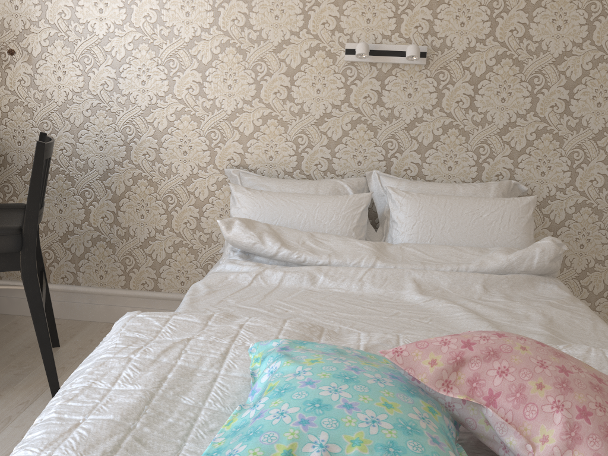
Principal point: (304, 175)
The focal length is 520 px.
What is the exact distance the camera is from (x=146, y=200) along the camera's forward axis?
2280 mm

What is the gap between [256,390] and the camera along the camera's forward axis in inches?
31.1

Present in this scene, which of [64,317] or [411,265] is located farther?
[64,317]

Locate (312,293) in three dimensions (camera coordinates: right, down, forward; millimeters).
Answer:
(23, 336, 1487)

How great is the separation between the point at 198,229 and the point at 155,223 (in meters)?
0.19

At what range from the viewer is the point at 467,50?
209cm

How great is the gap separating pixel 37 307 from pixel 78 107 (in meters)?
0.92

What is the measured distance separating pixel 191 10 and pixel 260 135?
1.92ft

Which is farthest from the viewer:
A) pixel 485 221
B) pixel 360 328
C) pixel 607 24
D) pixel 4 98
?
pixel 4 98

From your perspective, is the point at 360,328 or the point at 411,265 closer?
the point at 360,328

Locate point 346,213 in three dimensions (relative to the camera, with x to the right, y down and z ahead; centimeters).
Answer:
(15, 14, 189)

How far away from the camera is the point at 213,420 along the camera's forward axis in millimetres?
832

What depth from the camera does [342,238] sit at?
176 cm

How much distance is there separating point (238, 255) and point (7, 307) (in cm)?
134

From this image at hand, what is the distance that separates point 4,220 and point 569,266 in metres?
2.17

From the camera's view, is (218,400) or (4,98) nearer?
(218,400)

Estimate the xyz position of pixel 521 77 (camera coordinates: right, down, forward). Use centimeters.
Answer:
(87, -39, 209)

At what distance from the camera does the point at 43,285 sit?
1878mm

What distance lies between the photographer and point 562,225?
7.05 feet

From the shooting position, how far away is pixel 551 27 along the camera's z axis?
2057 mm

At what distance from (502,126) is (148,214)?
5.04ft

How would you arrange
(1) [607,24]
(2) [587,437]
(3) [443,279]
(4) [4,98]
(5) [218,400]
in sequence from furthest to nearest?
(4) [4,98] > (1) [607,24] > (3) [443,279] > (5) [218,400] > (2) [587,437]

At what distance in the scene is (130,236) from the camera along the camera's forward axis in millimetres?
2307
